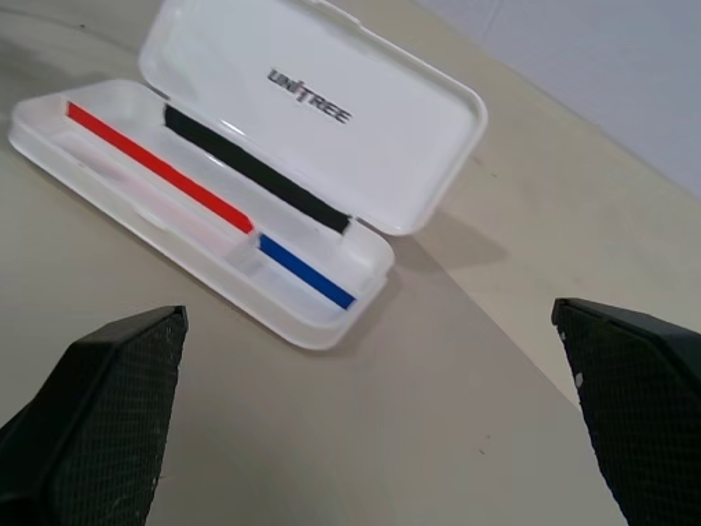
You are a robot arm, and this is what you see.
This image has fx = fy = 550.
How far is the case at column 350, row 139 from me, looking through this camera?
The camera is 11.9 inches from the case at column 350, row 139.
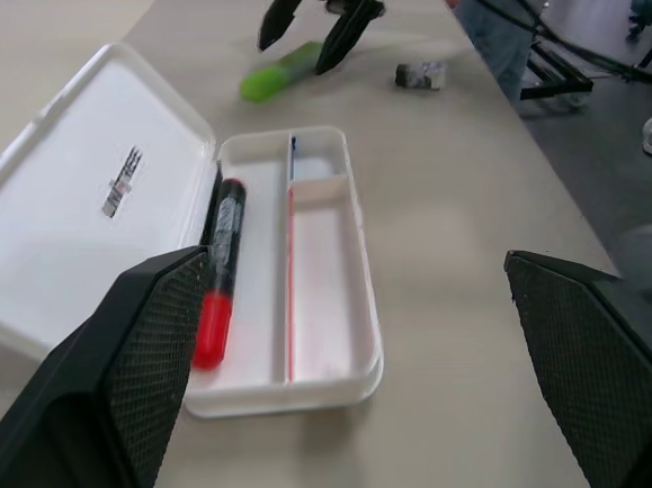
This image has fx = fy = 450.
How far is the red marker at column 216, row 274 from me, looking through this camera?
The camera is 7.8 inches from the red marker at column 216, row 274.
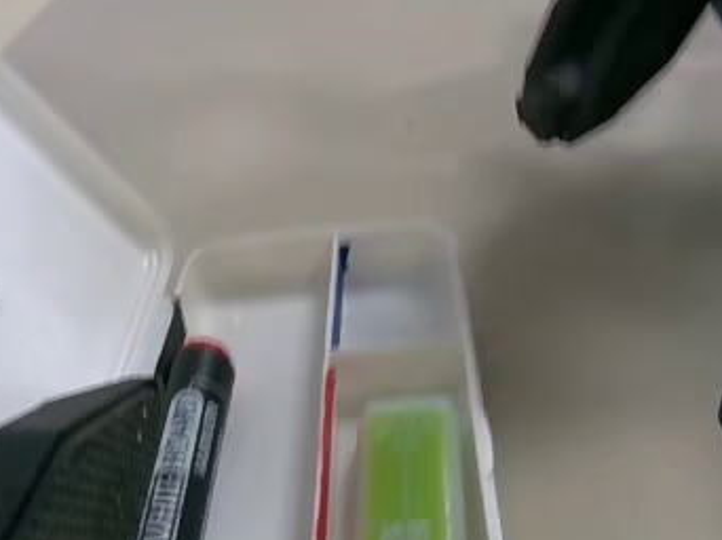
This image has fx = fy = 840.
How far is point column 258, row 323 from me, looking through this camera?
The camera is 9.6 inches from point column 258, row 323.
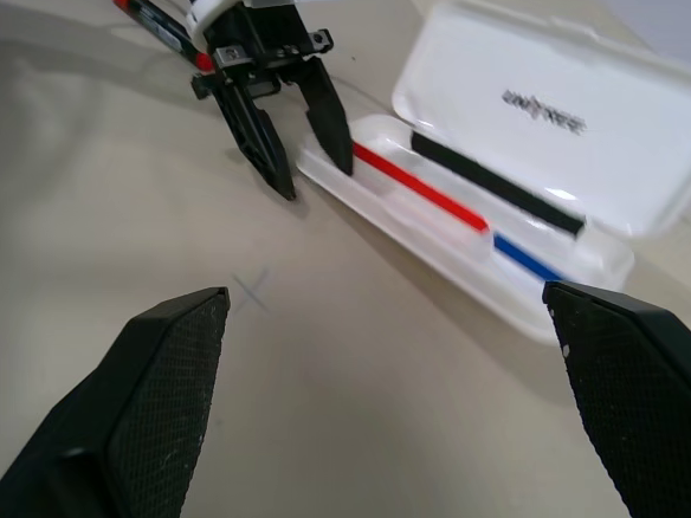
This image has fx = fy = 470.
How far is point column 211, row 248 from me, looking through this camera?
The camera is 9.2 inches from point column 211, row 248.
